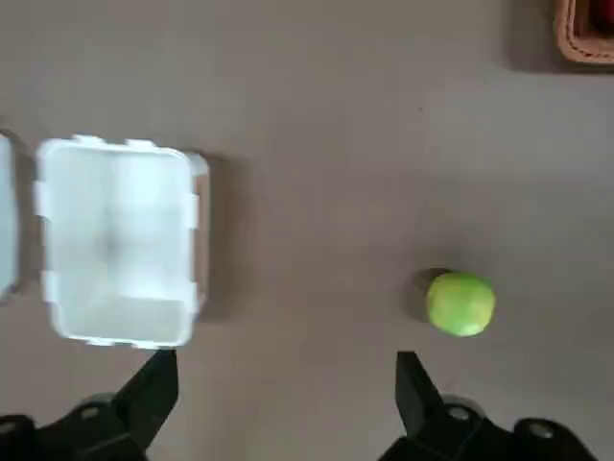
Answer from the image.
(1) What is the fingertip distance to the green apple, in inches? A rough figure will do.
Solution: The fingertips are 14 inches from the green apple.
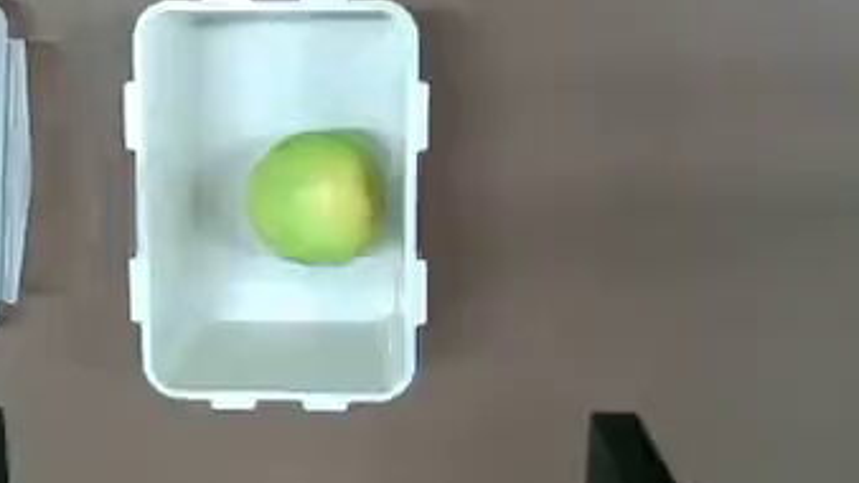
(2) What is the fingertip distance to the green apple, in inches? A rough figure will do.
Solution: The fingertips are 16 inches from the green apple.
